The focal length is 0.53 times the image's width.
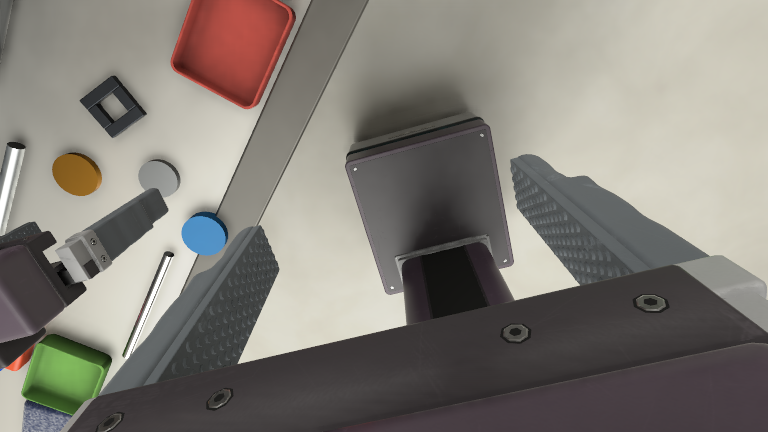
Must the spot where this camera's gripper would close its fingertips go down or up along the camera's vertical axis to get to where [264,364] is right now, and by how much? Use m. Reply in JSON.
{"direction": "down", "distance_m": 0.027}

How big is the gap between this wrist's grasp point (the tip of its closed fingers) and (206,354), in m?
0.093

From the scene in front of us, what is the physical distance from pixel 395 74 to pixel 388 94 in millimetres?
61

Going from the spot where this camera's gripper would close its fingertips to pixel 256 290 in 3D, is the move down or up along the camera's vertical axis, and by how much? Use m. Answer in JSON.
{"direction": "down", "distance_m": 0.029}

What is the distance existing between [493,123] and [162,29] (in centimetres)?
105.6

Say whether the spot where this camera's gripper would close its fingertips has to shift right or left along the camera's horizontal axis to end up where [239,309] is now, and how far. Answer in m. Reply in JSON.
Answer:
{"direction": "left", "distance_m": 0.053}

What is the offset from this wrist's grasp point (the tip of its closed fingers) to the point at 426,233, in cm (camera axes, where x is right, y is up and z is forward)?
(11.8, -4.9, 100.3)

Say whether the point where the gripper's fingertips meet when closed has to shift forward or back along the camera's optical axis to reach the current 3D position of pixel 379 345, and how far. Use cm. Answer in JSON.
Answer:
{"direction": "back", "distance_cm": 11.3}

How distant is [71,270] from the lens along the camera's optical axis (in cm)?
26.5

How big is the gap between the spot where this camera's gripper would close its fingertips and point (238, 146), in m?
0.343

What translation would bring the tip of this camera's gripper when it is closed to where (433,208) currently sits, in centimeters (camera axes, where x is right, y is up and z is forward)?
(13.5, 2.1, 97.4)

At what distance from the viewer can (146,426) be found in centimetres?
7.0

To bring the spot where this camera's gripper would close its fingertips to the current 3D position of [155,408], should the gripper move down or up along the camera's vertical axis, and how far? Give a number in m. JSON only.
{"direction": "down", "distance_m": 0.033}

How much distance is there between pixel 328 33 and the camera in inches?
16.76

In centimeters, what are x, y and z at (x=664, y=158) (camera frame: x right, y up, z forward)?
(90.9, 18.6, 135.9)

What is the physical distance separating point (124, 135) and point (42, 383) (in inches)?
16.08

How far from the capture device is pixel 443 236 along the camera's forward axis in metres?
1.192

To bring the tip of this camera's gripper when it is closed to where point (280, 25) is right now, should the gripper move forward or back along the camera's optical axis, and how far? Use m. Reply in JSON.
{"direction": "forward", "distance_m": 0.239}

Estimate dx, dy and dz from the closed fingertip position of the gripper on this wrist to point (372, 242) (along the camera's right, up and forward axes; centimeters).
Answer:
(-3.5, -7.5, 101.4)

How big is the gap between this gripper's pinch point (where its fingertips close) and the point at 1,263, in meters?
0.219
